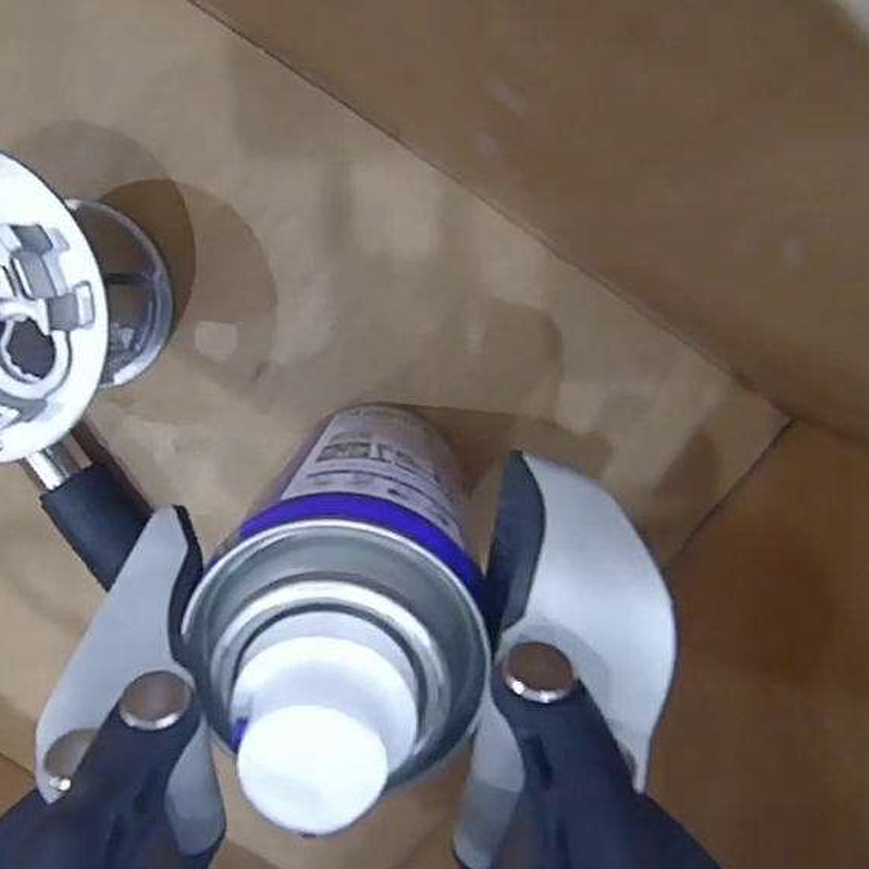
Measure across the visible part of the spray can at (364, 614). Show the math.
Real size ≈ 3.9 cm
Opposite edges: (187, 653), (477, 590)
Size in the image = √((477 − 187)² + (653 − 590)²) = 297 px
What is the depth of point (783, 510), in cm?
15.6
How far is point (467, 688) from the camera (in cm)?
9.7
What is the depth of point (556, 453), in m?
0.182
